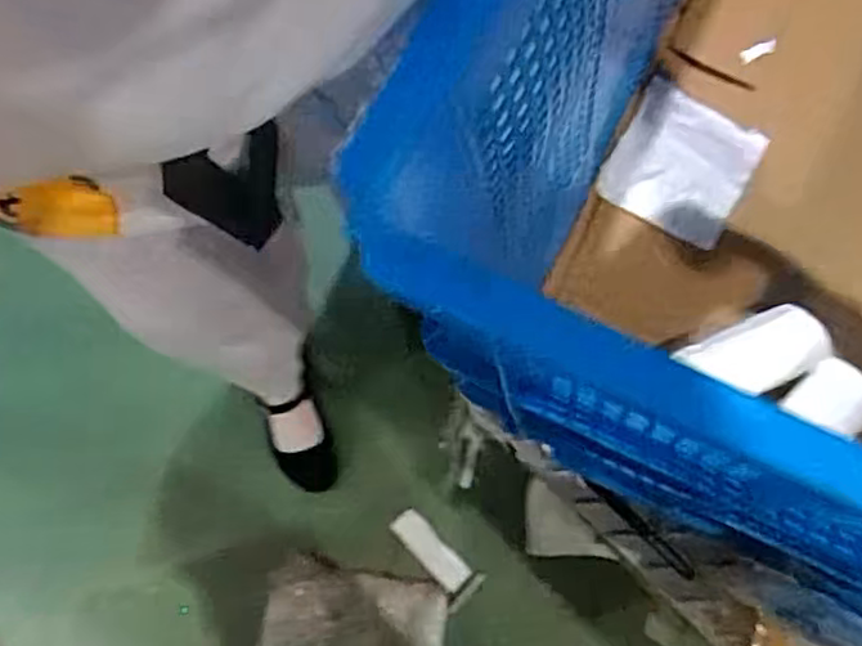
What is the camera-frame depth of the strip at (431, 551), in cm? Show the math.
Edge pixels: (396, 516), (462, 587)
True size across the view ≈ 13.6 cm
Size in the image = √((462 - 396)² + (587 - 516)²) = 97 px
Focal length ≈ 840 px
Depth = focal length · true size / size in the image = 840 · 13.6 / 97 = 117.8 cm
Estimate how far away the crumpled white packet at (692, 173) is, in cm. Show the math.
Edge pixels: (622, 133), (741, 199)
True size across the view ≈ 12.8 cm
Size in the image = √((741 - 622)² + (199 - 133)²) = 136 px
Depth = focal length · true size / size in the image = 840 · 12.8 / 136 = 79.1 cm
